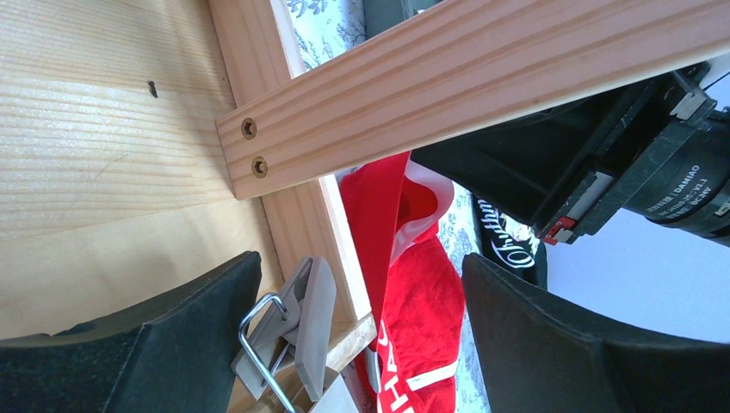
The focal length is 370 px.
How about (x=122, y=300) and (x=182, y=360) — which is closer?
(x=182, y=360)

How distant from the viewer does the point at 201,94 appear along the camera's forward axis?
202mm

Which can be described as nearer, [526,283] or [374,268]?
[526,283]

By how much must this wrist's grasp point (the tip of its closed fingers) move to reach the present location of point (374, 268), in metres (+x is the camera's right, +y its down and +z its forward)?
(0.008, 0.017, 0.081)

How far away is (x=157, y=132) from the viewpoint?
177 millimetres

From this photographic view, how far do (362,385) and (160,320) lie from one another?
0.201 m

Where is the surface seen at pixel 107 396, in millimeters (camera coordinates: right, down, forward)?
(-44, 31, 62)

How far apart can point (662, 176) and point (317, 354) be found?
17.0 centimetres

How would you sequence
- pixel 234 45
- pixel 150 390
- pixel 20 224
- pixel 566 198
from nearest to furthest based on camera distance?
pixel 150 390 < pixel 20 224 < pixel 566 198 < pixel 234 45

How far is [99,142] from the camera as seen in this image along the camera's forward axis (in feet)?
0.509

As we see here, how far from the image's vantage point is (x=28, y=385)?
50 mm

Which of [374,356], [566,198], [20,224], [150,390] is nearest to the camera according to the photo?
[150,390]

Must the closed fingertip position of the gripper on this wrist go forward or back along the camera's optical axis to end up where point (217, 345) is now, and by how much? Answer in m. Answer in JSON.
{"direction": "back", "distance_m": 0.043}

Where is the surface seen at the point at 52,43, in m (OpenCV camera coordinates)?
(-0.126, -0.067, 0.148)

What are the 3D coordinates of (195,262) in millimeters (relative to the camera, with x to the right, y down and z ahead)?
(-84, 26, 181)

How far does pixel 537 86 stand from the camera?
119 mm

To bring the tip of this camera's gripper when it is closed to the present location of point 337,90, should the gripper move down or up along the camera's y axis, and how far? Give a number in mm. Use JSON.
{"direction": "up", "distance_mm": 71}

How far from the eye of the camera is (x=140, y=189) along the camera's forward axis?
0.166 meters

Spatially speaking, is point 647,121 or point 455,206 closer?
point 647,121

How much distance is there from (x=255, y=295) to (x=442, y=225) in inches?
14.18

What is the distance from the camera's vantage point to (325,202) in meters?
0.200

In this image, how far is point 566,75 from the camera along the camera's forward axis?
0.376ft

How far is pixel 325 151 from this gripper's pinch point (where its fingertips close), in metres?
0.053

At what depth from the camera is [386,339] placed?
0.843 feet

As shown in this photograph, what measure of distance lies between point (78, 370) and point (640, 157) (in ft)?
0.642

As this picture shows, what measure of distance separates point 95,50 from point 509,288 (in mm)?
192

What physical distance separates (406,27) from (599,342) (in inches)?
4.74
